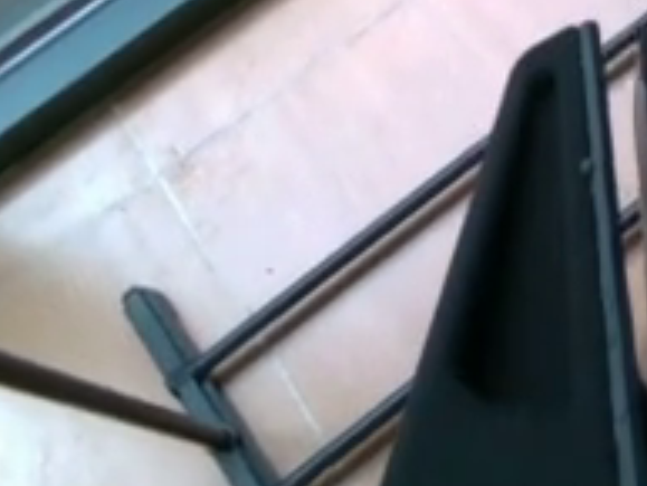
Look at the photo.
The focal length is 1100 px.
The distance from the camera to the spot at (326, 330) is 1.19 m.
Looking through the camera, the spot at (357, 450) is about 1.14 m away.
Seen from the camera, the spot at (55, 48) lies at a depth of 1.36 m.
The range from the camera to the spot at (269, 346) is 1.21 m.
The estimated depth of the spot at (293, 464) from the camera is 1.16 m.
From the lens, the spot at (145, 373) is about 1.25 m away.
The z-distance from the camera to the spot at (383, 199) is 1.22 m.
The estimated distance from the spot at (326, 330) to the spot at (269, 346) is 0.06 m.
